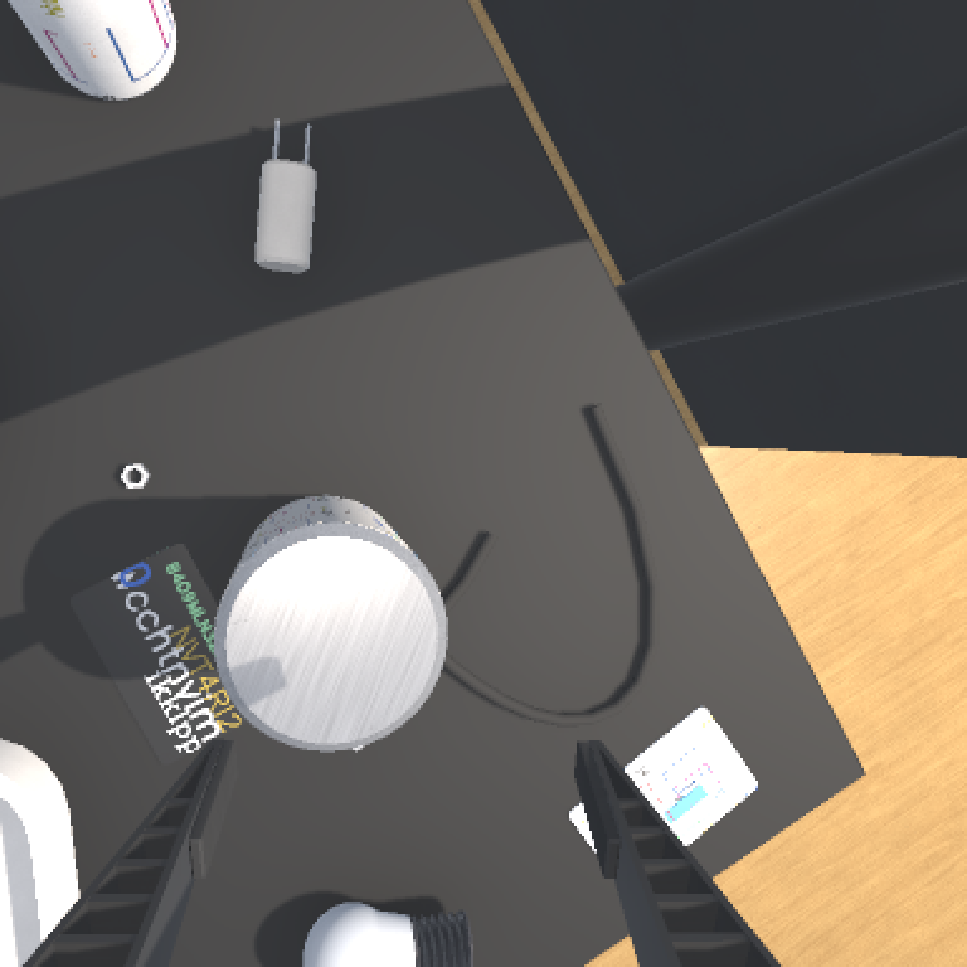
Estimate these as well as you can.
Starting from the current fingertip position, how should the arm move in the gripper frame to reach the plug at (285, 212)?
[a] right 0.050 m, down 0.112 m, forward 0.196 m
[b] right 0.050 m, up 0.112 m, forward 0.196 m
[c] left 0.050 m, up 0.112 m, forward 0.196 m
[d] left 0.050 m, down 0.112 m, forward 0.196 m
c
Starting from the current fingertip position, how should the arm move in the gripper frame to reach the bulb at (389, 940)?
[a] left 0.010 m, up 0.185 m, forward 0.112 m
[b] left 0.010 m, down 0.185 m, forward 0.112 m
b
Starting from the current fingertip position, how should the arm move in the gripper frame to reach the card at (688, 776)?
[a] right 0.138 m, up 0.152 m, forward 0.174 m
[b] left 0.138 m, up 0.152 m, forward 0.174 m
[c] left 0.138 m, down 0.152 m, forward 0.174 m
[d] right 0.138 m, down 0.152 m, forward 0.174 m
d
Starting from the current fingertip position, how should the arm move in the gripper frame to reach the spot at pixel (802, 812)?
[a] left 0.200 m, up 0.178 m, forward 0.177 m
[b] right 0.200 m, up 0.178 m, forward 0.177 m
[c] right 0.200 m, down 0.178 m, forward 0.177 m
[d] left 0.200 m, down 0.178 m, forward 0.177 m
c
Starting from the current fingertip position, how should the arm move in the gripper frame to reach the spot at pixel (33, 381)?
[a] right 0.158 m, up 0.045 m, forward 0.185 m
[b] left 0.158 m, down 0.045 m, forward 0.185 m
[c] right 0.158 m, down 0.045 m, forward 0.185 m
[d] left 0.158 m, up 0.045 m, forward 0.185 m
d
Starting from the current fingertip position, how should the arm move in the gripper frame to reach the spot at pixel (361, 802)?
[a] left 0.023 m, up 0.147 m, forward 0.153 m
[b] right 0.023 m, down 0.147 m, forward 0.153 m
[c] right 0.023 m, up 0.147 m, forward 0.153 m
[d] left 0.023 m, down 0.147 m, forward 0.153 m
d
Would you say the can at (328, 628) is left or right of the gripper?
[a] right
[b] left
b
How far ahead of the fingertips is the card at (162, 650), measured along the gripper's pointing direction?
[a] 0.243 m
[b] 0.106 m
[c] 0.160 m
[d] 0.070 m
c
